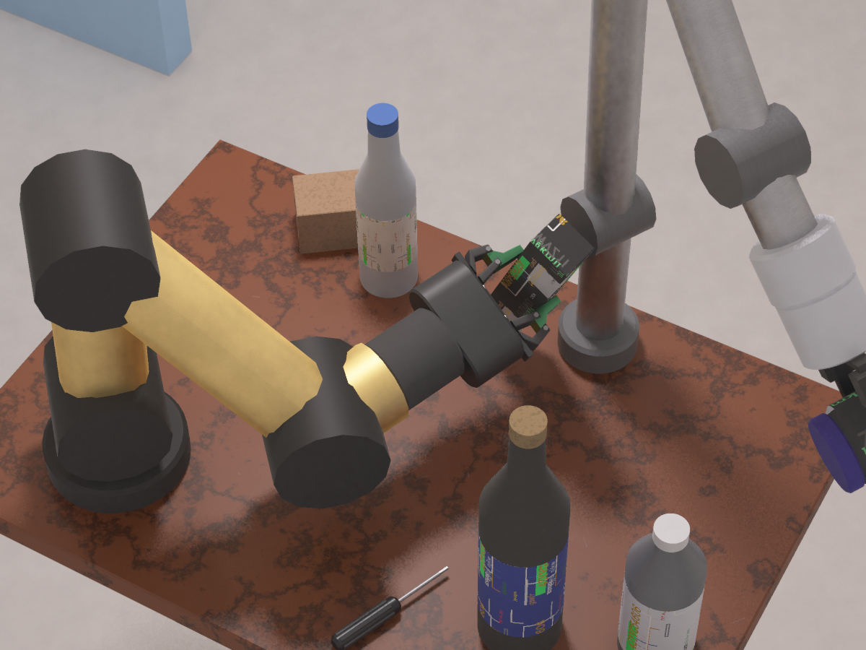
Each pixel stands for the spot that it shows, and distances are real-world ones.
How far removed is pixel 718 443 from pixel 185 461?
51.0 cm

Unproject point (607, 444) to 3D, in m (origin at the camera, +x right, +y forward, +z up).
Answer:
(0.168, 1.959, -0.115)

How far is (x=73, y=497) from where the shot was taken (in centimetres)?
190.6

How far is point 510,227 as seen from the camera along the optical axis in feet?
11.175

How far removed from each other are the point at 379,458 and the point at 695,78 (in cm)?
45.6

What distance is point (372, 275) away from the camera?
2.061m

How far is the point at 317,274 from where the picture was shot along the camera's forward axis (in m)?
2.102

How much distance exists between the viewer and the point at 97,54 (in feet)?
12.102

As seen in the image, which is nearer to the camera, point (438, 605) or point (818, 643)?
point (438, 605)

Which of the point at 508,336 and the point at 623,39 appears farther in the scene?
the point at 508,336

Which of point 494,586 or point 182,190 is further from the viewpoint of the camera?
point 182,190

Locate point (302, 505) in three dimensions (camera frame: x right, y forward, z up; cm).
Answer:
(-11.6, 181.8, -16.1)

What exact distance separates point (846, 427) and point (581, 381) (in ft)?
1.474

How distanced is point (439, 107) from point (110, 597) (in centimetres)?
111.9

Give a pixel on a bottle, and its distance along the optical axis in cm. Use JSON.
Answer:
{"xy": [386, 209], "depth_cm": 198.0}

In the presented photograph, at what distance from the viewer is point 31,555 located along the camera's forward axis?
117.87 inches

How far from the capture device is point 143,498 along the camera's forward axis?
6.243 feet

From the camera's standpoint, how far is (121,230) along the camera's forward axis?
1.673 meters
